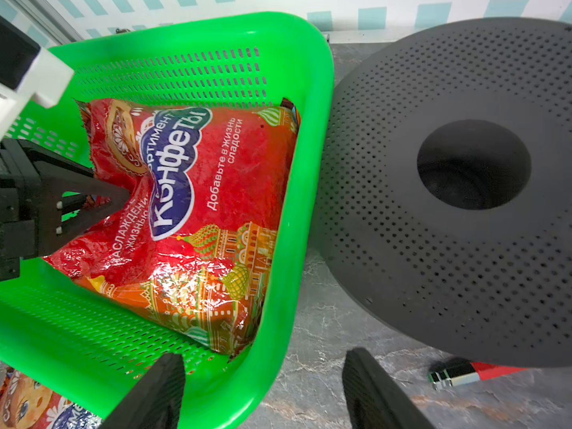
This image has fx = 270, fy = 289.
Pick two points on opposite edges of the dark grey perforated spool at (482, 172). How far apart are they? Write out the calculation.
Actual span ≈ 20.0 cm
Edges: (482, 19), (482, 360)
Span in pixels = 360 - 19 = 341 px
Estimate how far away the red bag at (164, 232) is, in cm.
22.8
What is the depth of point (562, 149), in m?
0.144
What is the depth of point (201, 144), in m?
0.237
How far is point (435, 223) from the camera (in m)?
0.154
